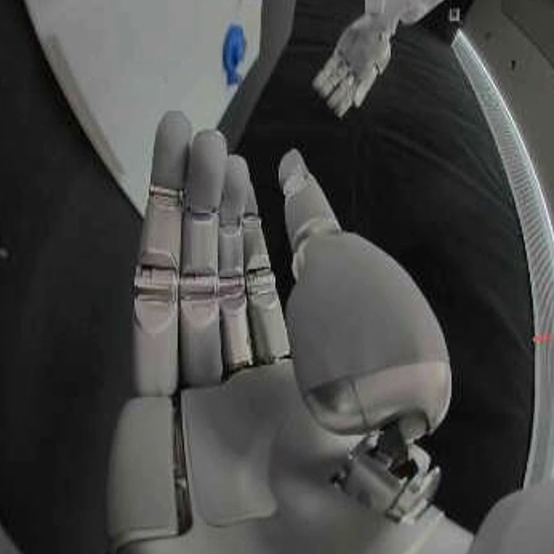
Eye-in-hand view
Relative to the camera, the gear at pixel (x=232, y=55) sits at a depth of 23 centimetres.
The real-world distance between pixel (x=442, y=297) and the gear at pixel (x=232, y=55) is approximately 92 centimetres.
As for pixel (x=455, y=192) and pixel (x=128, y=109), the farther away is pixel (x=455, y=192).
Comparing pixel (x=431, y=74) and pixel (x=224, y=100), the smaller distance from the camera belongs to pixel (x=224, y=100).
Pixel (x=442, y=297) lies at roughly 70 centimetres from the camera.
